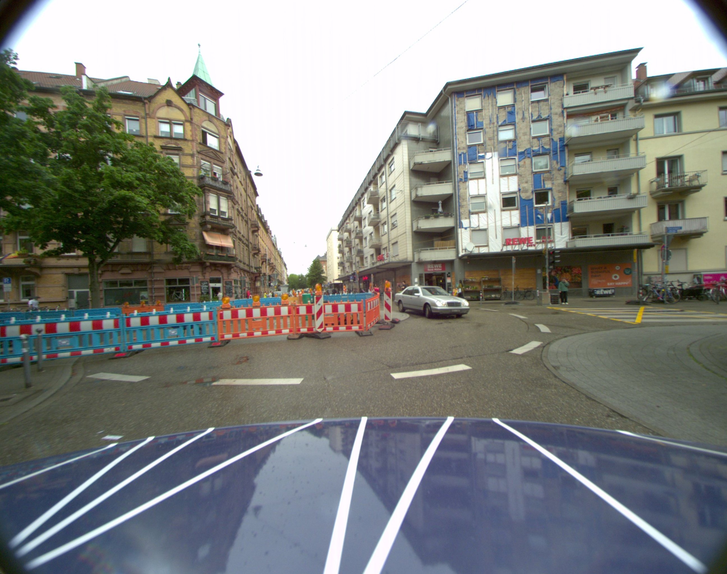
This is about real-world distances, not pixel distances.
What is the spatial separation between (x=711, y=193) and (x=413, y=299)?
2381 centimetres

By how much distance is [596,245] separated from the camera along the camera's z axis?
18416mm

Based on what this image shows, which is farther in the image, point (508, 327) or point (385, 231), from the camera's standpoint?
point (385, 231)

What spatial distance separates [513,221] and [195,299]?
91.5 ft

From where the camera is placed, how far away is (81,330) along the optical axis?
247 inches

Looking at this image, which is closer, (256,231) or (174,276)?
(174,276)

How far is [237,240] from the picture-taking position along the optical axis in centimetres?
2838

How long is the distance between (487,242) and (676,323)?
41.5 feet

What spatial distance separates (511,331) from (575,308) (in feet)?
29.7

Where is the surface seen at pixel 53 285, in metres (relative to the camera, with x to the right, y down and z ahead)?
(-25.23, -0.38, 20.71)

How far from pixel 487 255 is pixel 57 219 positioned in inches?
1116

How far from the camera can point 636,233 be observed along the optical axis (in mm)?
17996

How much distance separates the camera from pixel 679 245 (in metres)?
18.4

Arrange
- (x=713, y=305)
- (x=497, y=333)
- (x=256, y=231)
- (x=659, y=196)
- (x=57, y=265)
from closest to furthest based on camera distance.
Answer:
1. (x=497, y=333)
2. (x=713, y=305)
3. (x=659, y=196)
4. (x=57, y=265)
5. (x=256, y=231)

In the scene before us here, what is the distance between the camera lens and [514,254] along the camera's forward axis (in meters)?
18.4

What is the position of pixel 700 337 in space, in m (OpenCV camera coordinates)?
(9.05, 1.27, 6.88)

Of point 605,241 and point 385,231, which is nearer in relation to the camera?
point 605,241

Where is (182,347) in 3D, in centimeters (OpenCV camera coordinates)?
(-504, 158, 704)

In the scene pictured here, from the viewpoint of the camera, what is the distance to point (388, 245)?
2730 centimetres

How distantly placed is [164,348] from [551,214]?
81.3ft

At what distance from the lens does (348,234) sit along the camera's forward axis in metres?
47.5

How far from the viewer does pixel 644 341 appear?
21.7 ft

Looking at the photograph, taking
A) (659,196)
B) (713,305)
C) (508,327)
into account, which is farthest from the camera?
(659,196)
